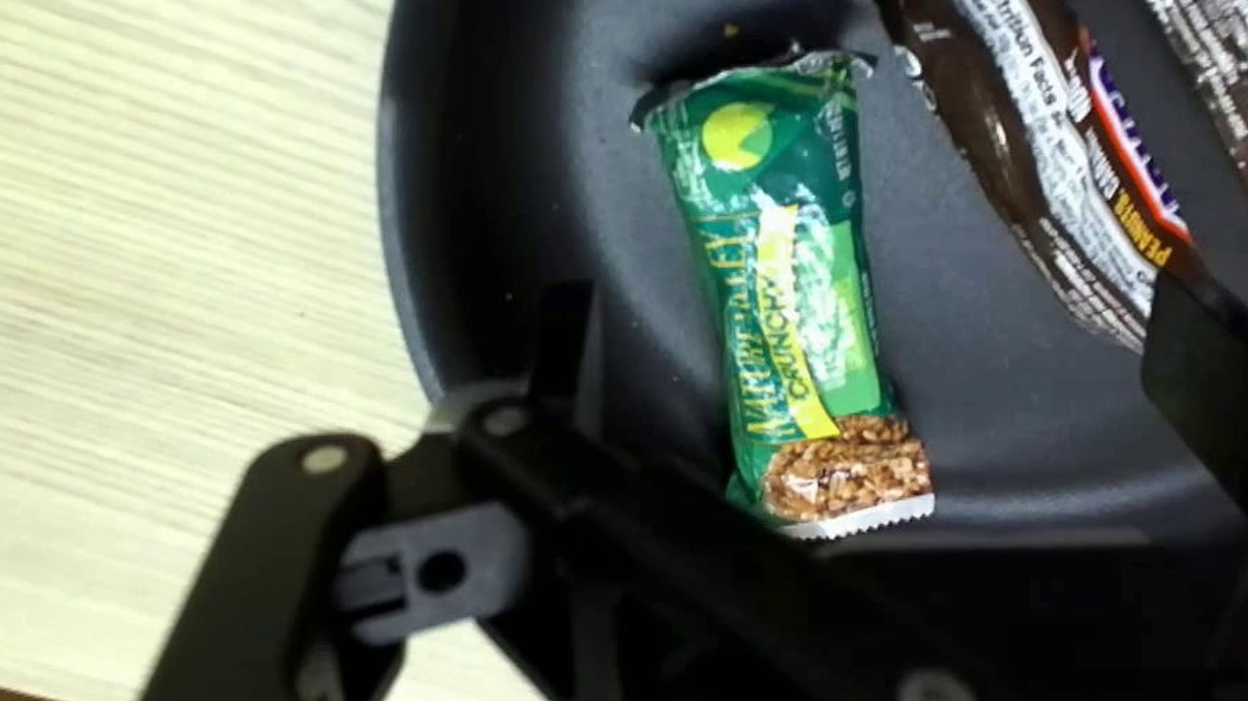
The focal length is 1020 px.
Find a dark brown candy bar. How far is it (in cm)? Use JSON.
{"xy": [980, 21], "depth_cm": 19.7}
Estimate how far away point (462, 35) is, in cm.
17.7
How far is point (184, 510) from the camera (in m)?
0.298
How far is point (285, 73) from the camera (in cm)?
23.2
